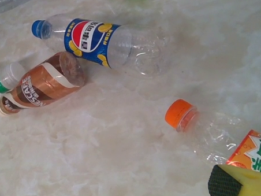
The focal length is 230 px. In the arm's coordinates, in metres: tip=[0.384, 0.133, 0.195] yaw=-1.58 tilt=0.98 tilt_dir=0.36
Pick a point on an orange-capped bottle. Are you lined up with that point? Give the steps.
Orange-capped bottle: pixel (202, 125)
Going straight down, the gripper lands at: (178, 187)
Offset right in the image ≈ 0.034 m
Offset up in the image ≈ 0.061 m
Image right, in the arm's axes = (cos(yaw), sin(yaw)) = (cos(-1.58), sin(-1.58)) = (-0.009, -1.000)
Image up, in the arm's axes = (-sin(yaw), cos(yaw)) = (1.000, -0.009)
Move = offset right * image right + offset up * image up = 0.034 * (-0.009, -1.000) + 0.061 * (1.000, -0.009) = (0.061, -0.035) m
New position = tip + move = (0.384, 0.133) + (0.061, -0.035) = (0.445, 0.098) m
Distance to move = sqrt(0.061^2 + (-0.035)^2) = 0.070 m
Lined up (within 0.02 m)? 0.070 >= 0.02, so no
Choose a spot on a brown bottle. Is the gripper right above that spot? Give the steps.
Brown bottle: pixel (43, 85)
Going straight down, the gripper lands at: (178, 187)
Offset right in the image ≈ -0.146 m
Offset up in the image ≈ 0.128 m
Image right, in the arm's axes = (cos(yaw), sin(yaw)) = (cos(-1.58), sin(-1.58)) = (-0.009, -1.000)
Image up, in the arm's axes = (-sin(yaw), cos(yaw)) = (1.000, -0.009)
Move = offset right * image right + offset up * image up = -0.146 * (-0.009, -1.000) + 0.128 * (1.000, -0.009) = (0.129, 0.145) m
New position = tip + move = (0.384, 0.133) + (0.129, 0.145) = (0.513, 0.278) m
Distance to move = sqrt(0.129^2 + 0.145^2) = 0.194 m
Lined up (within 0.02 m)? 0.194 >= 0.02, so no
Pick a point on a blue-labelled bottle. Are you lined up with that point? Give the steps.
Blue-labelled bottle: pixel (98, 42)
Going straight down, the gripper lands at: (178, 187)
Offset right in the image ≈ -0.062 m
Offset up in the image ≈ 0.167 m
Image right, in the arm's axes = (cos(yaw), sin(yaw)) = (cos(-1.58), sin(-1.58)) = (-0.009, -1.000)
Image up, in the arm's axes = (-sin(yaw), cos(yaw)) = (1.000, -0.009)
Move = offset right * image right + offset up * image up = -0.062 * (-0.009, -1.000) + 0.167 * (1.000, -0.009) = (0.168, 0.060) m
New position = tip + move = (0.384, 0.133) + (0.168, 0.060) = (0.552, 0.193) m
Distance to move = sqrt(0.168^2 + 0.060^2) = 0.178 m
Lined up (within 0.02 m)? 0.178 >= 0.02, so no
